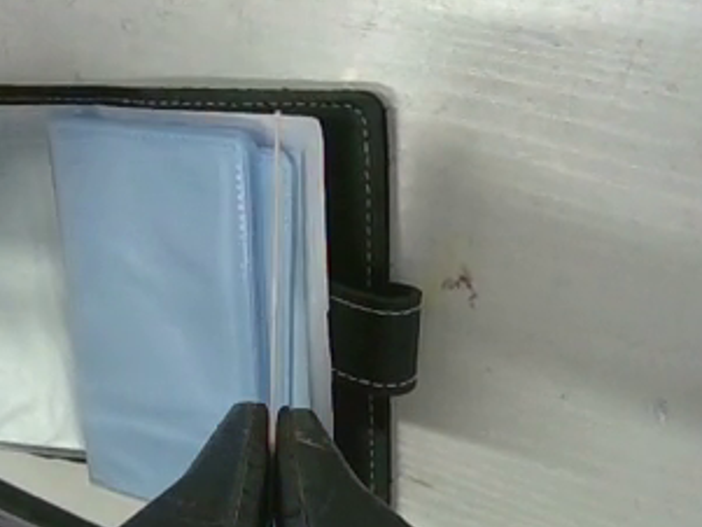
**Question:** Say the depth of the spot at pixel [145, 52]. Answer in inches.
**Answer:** 8.2 inches

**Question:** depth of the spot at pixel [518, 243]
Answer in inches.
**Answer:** 7.3 inches

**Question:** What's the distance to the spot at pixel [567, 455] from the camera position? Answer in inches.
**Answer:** 7.7 inches

